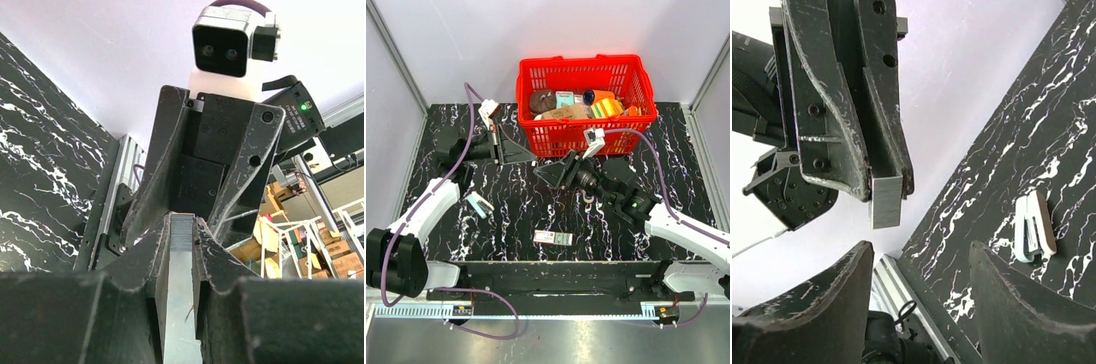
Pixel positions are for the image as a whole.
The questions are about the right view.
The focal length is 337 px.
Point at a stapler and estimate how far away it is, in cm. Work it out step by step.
Location: (1043, 223)
Endpoints: (1014, 230), (1050, 222)
Size in pixels = sqrt((1050 - 1014)^2 + (230 - 222)^2) = 37 px
Real size: about 5.2 cm
Depth = focal length * real size / size in pixels = 337 * 5.2 / 37 = 47.4 cm
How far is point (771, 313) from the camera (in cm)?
7.2
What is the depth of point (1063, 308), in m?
0.074
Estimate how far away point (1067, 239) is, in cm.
45.8
